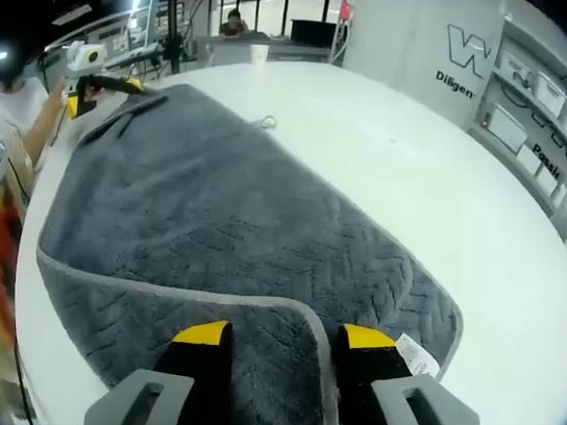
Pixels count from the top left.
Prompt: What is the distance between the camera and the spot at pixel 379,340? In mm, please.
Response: 84 mm

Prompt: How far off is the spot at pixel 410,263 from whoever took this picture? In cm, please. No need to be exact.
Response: 17 cm

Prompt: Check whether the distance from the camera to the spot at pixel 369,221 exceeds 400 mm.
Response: no

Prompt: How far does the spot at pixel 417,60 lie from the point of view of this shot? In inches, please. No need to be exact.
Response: 65 in

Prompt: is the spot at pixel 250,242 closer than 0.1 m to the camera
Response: no

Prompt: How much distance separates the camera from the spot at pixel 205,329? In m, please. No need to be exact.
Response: 0.09 m

